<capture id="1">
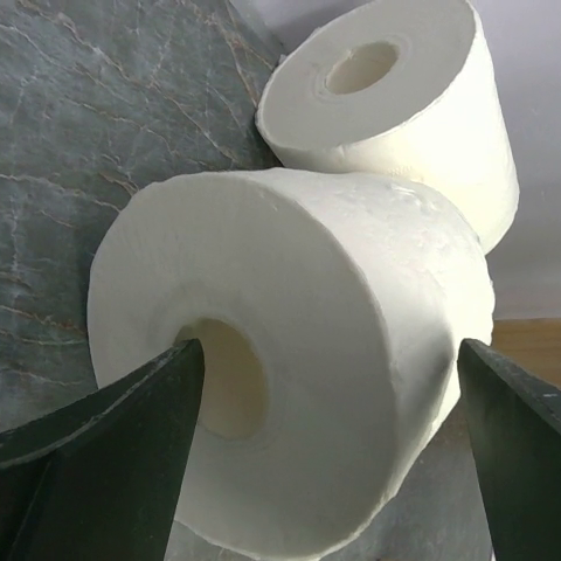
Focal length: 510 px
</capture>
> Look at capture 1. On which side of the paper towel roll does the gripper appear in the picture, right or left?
left
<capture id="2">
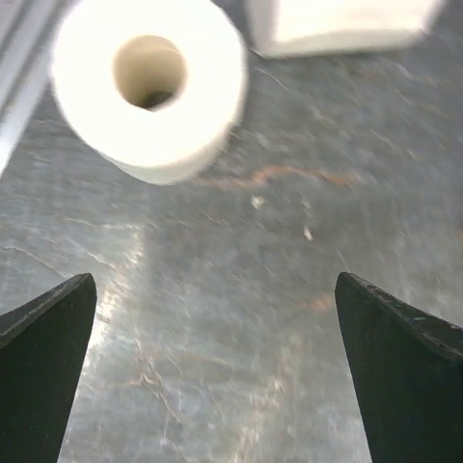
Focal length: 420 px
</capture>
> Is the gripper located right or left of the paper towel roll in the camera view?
right
